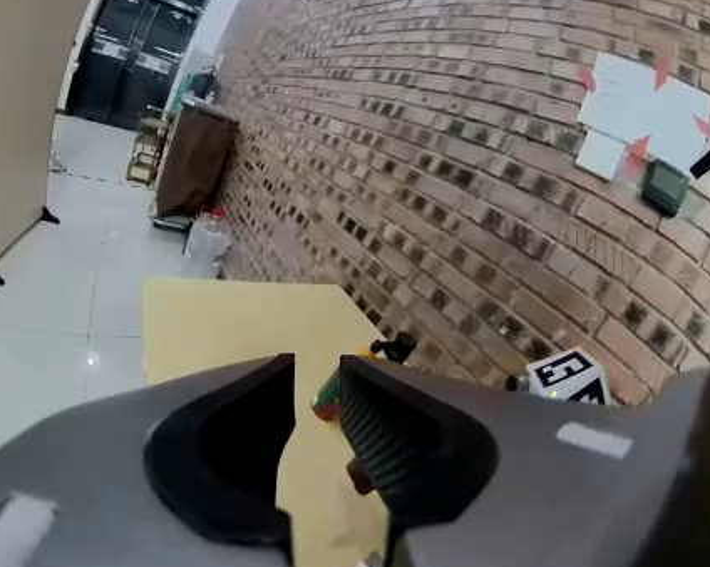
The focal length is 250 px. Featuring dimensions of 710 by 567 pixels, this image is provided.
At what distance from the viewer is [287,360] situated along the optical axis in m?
0.106

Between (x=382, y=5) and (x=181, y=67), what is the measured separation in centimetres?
441.4

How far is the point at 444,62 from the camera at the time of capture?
0.594m

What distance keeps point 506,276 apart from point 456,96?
51.8cm

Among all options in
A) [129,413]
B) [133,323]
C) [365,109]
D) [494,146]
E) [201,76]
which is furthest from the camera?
[201,76]

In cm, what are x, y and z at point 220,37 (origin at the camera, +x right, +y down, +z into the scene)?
(-225.9, -423.8, 270.9)

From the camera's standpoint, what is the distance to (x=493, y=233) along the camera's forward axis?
0.571 metres

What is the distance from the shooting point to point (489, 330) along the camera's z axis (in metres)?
0.583

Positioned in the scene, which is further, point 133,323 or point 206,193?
point 206,193

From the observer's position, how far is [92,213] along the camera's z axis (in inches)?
52.11

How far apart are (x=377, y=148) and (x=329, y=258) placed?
0.435m

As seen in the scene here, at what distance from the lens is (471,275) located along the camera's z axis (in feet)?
2.006

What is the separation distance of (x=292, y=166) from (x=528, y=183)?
3.274 feet

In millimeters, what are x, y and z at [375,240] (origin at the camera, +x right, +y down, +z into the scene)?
(68, -137, 798)

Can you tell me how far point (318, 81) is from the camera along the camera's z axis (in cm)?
99.1

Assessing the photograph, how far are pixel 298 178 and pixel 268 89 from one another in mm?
935

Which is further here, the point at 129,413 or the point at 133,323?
the point at 133,323

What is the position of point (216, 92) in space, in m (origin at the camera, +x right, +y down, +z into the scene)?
(-1.711, -2.378, 2.309)

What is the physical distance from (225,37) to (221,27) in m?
0.310

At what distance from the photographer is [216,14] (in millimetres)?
2398

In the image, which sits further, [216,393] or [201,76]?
[201,76]

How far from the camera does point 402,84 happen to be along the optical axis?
2.292 ft

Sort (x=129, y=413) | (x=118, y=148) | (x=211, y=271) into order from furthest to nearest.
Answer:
(x=118, y=148)
(x=211, y=271)
(x=129, y=413)
